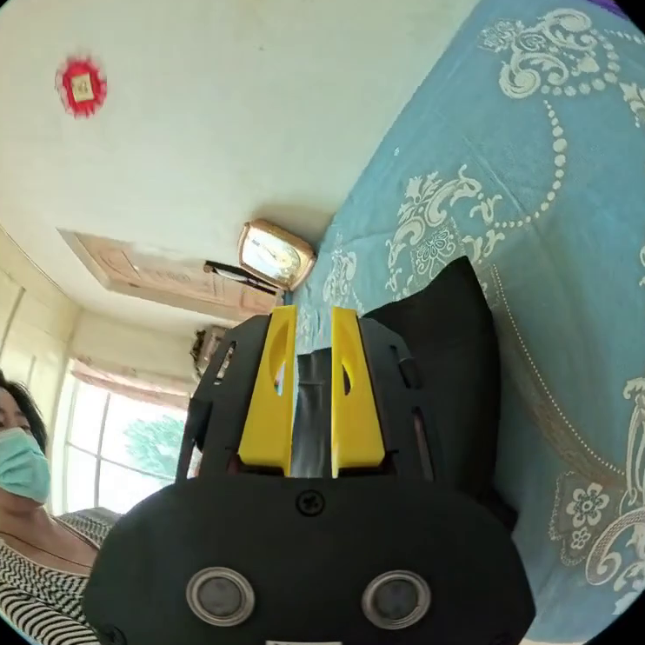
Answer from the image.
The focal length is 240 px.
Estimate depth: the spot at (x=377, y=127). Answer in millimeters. 581mm
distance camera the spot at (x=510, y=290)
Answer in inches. 9.2in
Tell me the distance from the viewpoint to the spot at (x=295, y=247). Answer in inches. 42.2in
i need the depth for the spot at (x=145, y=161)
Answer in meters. 0.688m
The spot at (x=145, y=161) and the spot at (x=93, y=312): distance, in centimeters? 349.5cm
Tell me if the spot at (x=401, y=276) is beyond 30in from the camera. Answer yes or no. no
